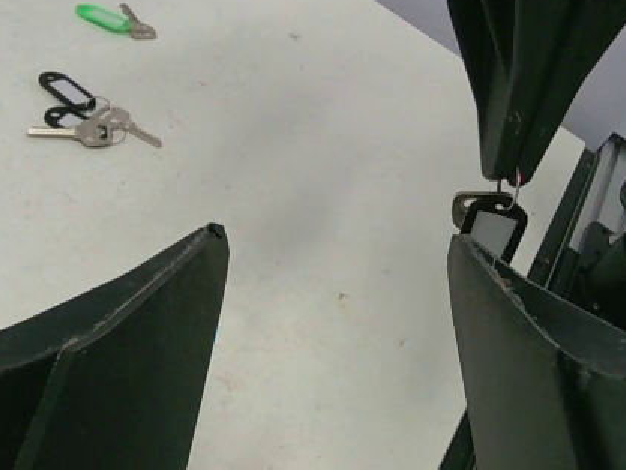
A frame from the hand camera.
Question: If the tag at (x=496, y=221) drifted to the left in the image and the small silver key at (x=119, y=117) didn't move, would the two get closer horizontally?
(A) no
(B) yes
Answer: B

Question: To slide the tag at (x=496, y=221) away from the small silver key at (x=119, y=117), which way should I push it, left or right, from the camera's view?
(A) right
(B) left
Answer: A

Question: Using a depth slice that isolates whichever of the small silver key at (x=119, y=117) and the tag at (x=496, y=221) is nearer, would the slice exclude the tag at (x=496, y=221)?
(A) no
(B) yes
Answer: A

